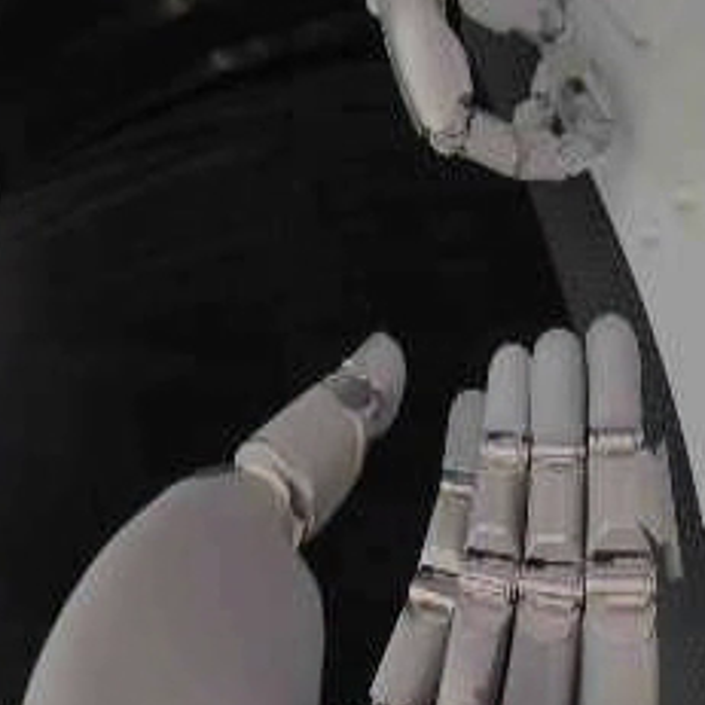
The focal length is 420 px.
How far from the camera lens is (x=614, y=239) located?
321 millimetres

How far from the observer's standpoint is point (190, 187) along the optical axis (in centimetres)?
111.5

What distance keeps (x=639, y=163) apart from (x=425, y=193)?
0.714 meters

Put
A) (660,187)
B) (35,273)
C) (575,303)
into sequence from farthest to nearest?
(35,273), (575,303), (660,187)

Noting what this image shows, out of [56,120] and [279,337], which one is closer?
[279,337]

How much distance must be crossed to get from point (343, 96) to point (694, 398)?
4.079 feet

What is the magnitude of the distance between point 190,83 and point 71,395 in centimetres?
96.5

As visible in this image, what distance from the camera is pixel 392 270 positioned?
0.851 metres

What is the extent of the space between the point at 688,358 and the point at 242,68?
147.6cm

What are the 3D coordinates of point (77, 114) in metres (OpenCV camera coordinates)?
(-0.968, -0.751, 1.282)

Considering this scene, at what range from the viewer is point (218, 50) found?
49.94 inches

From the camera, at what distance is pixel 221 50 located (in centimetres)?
126.9

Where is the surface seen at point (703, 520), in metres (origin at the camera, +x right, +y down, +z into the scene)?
(0.230, 0.071, 0.203)

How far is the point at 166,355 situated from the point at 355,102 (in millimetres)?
821

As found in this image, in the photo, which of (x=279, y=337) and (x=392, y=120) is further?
(x=392, y=120)

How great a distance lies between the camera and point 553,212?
445mm

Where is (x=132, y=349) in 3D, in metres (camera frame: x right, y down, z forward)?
(-0.485, -0.025, 0.861)

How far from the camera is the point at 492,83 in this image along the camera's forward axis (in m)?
0.581

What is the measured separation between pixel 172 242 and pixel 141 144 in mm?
518

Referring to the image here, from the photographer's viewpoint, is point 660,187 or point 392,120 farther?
point 392,120

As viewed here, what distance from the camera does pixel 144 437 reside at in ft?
2.404

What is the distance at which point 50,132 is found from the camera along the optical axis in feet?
4.218

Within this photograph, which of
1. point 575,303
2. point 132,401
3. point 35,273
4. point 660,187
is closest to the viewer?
point 660,187
